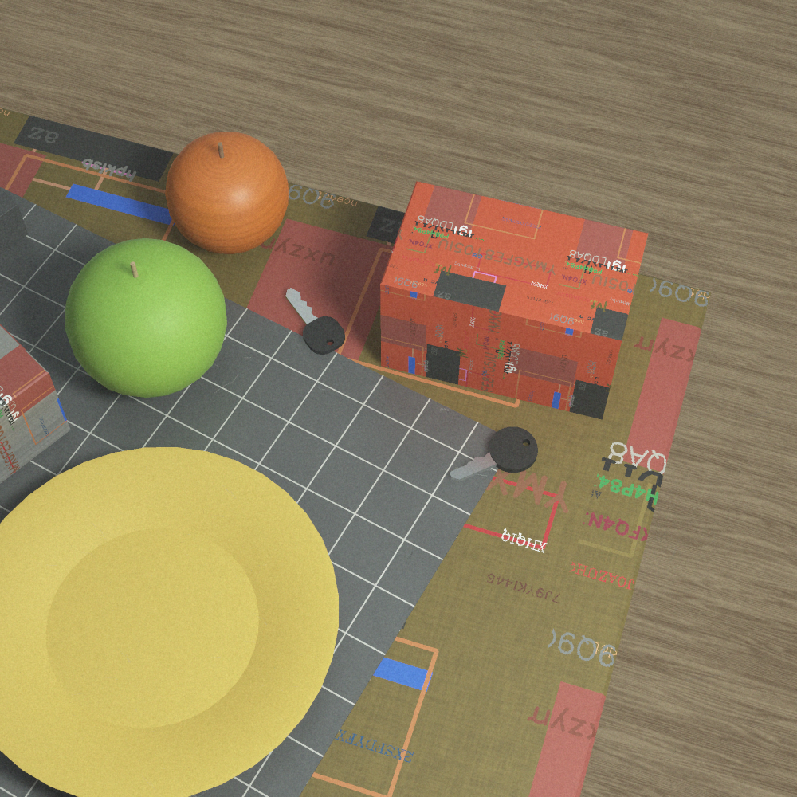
Query: Estimate depth: the key at (502, 454). Report lengths in centimetres. A rough figure will do. Just the number.
Result: 76
Query: Let me know the depth of the surface at (44, 639). Report lengths in centimetres. A rough figure will do. Just the number.
Result: 71
Query: So how far is the surface at (165, 537) from the surface at (560, 315)? Report lengths in centimetres. A rough figure will do. Just the number.
Result: 22
Query: is the box at (508, 298) more distant from the lens than the surface at (649, 264)
(yes/no)
Result: No
Query: distance the key at (502, 454) and the plate at (159, 623)
Report lengths in centimetres. A rough figure will do. Just the number.
Result: 19
Query: Estimate, in the real 3D scene, the distance from the surface at (649, 264) to the box at (508, 298). Report lengths in centimetres. A rough figure will do. Just the number.
Result: 122
